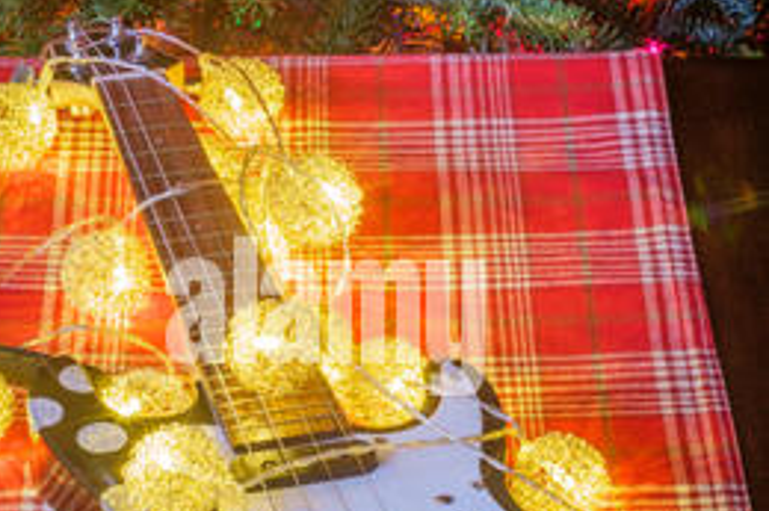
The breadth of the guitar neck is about 4 centimeters.
